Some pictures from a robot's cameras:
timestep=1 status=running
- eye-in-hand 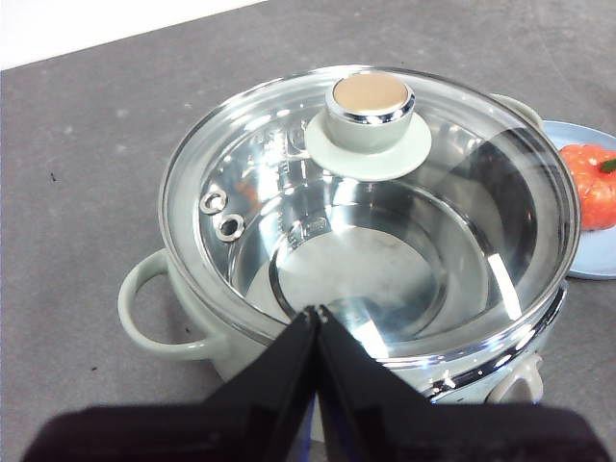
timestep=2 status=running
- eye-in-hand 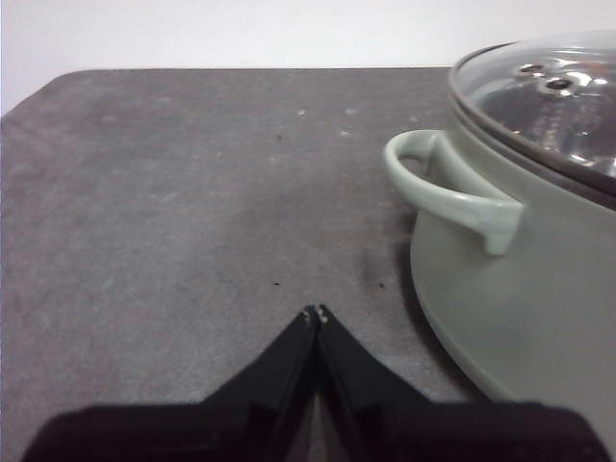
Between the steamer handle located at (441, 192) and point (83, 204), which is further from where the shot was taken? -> Comparing how far point (83, 204) and the steamer handle located at (441, 192) are from the camera, the farther is point (83, 204).
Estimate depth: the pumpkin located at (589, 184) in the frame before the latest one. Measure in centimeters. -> The camera sees the pumpkin located at (589, 184) in the frame before the latest one at a depth of 37.1 centimetres.
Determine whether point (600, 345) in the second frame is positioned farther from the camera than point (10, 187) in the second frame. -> No.
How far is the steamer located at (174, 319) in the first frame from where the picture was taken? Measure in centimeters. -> The steamer located at (174, 319) in the first frame appears at a camera distance of 36.5 centimetres.
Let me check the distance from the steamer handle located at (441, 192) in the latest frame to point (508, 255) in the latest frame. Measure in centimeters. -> Straight-line distance, the steamer handle located at (441, 192) in the latest frame to point (508, 255) in the latest frame: 4.0 centimetres.
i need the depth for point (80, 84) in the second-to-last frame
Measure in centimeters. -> Measured from the camera, point (80, 84) in the second-to-last frame is 60.1 centimetres away.
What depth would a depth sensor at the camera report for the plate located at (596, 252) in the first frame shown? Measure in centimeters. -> The scene depth at the plate located at (596, 252) in the first frame shown is 38.6 centimetres.
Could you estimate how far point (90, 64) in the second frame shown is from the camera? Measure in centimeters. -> Point (90, 64) in the second frame shown appears at a camera distance of 70.9 centimetres.
